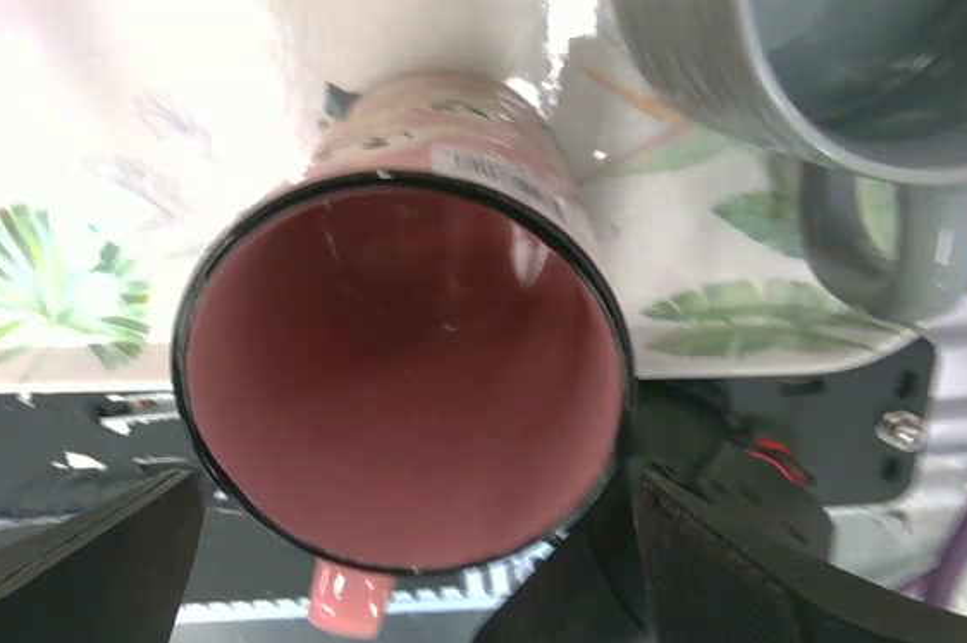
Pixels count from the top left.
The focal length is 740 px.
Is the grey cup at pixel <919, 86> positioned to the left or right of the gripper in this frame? right
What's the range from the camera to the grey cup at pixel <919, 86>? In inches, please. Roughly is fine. about 8 inches
